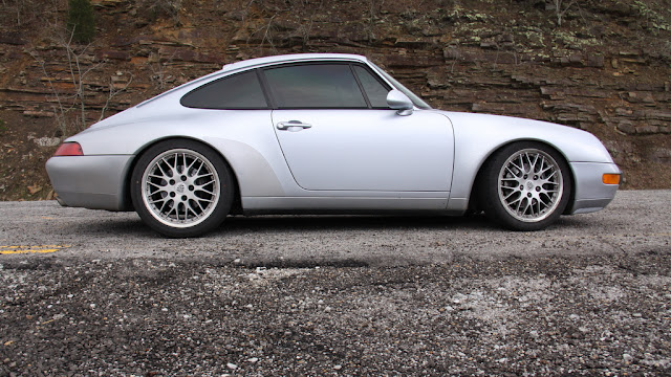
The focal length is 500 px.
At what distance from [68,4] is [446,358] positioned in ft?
53.2

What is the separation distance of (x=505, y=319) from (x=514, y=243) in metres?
1.31

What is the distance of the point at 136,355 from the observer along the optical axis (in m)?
1.74

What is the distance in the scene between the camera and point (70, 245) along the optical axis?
3.20 meters

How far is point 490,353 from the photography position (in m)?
1.75

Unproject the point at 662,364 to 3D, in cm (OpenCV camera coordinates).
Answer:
(107, 58, 164)

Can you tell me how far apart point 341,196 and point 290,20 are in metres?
11.3

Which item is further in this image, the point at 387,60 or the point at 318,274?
the point at 387,60

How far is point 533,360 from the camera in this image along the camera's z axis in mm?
1690

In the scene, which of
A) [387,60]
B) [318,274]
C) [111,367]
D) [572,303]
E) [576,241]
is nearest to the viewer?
[111,367]

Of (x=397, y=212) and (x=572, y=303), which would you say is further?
(x=397, y=212)

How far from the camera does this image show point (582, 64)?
1264 centimetres

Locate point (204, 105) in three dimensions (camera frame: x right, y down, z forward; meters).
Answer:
(-0.97, -0.62, 3.72)

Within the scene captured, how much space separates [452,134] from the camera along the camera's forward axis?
3.60 m

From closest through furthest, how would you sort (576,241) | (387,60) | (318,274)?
(318,274) < (576,241) < (387,60)

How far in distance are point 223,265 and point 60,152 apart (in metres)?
1.73

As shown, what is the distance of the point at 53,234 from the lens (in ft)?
12.3

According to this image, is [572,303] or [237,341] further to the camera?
[572,303]

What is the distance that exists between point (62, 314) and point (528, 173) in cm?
304

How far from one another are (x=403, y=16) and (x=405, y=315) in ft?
43.2

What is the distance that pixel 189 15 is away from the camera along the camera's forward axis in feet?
47.1

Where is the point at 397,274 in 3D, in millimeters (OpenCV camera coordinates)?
(317, 440, 2553)

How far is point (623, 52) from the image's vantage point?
12.9 meters
